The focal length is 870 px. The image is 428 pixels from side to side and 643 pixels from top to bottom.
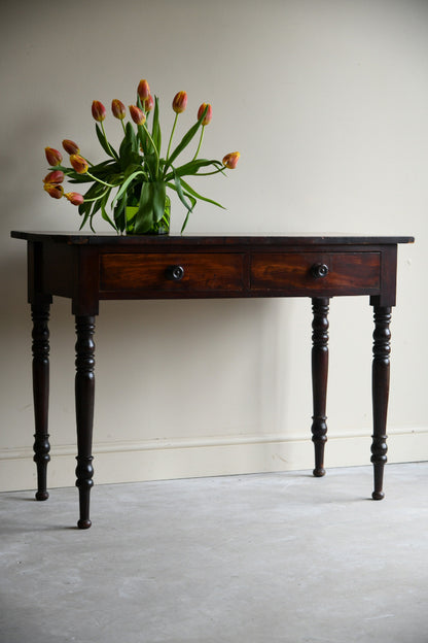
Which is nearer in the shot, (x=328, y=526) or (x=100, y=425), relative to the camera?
(x=328, y=526)

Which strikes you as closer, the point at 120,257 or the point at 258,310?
the point at 120,257

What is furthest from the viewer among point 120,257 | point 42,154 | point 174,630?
point 42,154

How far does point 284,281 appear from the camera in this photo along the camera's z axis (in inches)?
95.5

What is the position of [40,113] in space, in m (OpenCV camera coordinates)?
(-0.53, -0.64, 2.69)

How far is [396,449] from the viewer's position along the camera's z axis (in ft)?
10.2

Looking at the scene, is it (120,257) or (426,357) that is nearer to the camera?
(120,257)

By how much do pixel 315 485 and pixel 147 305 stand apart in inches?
31.2

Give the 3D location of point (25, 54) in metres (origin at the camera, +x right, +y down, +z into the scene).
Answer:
(-0.57, -0.81, 2.66)

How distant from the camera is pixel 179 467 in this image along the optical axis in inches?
113

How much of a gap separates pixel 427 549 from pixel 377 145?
1.45 meters

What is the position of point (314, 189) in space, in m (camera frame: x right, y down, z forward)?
(0.34, -0.45, 2.98)

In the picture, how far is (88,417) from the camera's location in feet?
7.57

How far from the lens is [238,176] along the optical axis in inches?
114

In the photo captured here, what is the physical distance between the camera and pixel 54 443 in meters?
2.78

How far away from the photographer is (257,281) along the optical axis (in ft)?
7.88

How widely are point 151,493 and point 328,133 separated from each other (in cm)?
134

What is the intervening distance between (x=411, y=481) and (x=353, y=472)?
209 mm

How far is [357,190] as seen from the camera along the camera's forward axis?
3.03 metres

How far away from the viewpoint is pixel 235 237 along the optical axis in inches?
92.4

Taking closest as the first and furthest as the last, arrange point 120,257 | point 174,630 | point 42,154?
point 174,630 → point 120,257 → point 42,154

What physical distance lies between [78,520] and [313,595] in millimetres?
744

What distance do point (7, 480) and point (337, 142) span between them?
156 cm
